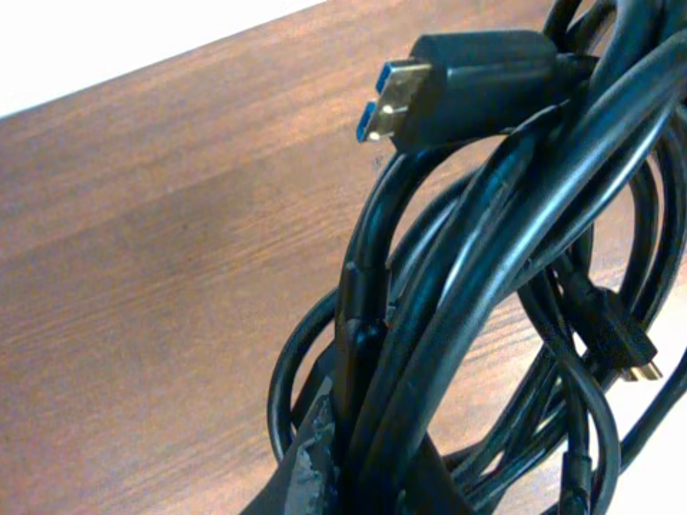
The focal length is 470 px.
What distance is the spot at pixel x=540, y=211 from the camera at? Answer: 66 millimeters
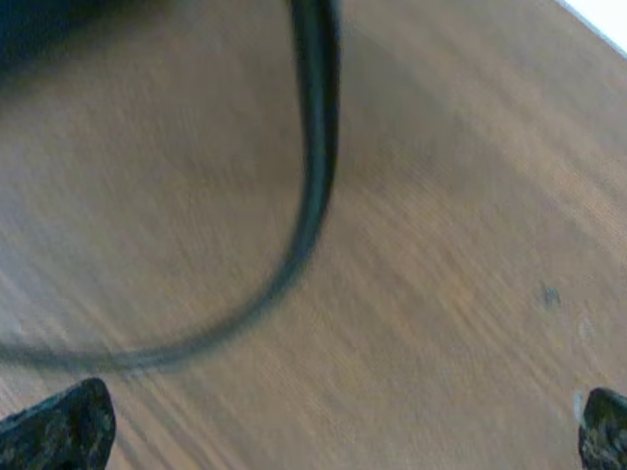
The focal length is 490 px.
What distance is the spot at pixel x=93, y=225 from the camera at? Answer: 264 millimeters
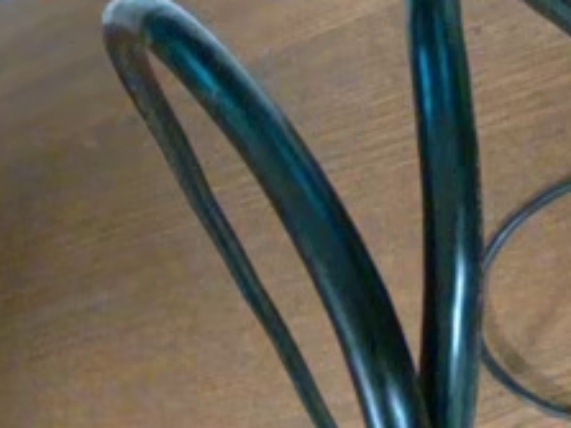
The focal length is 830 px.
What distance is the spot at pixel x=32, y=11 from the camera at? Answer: 707 millimeters
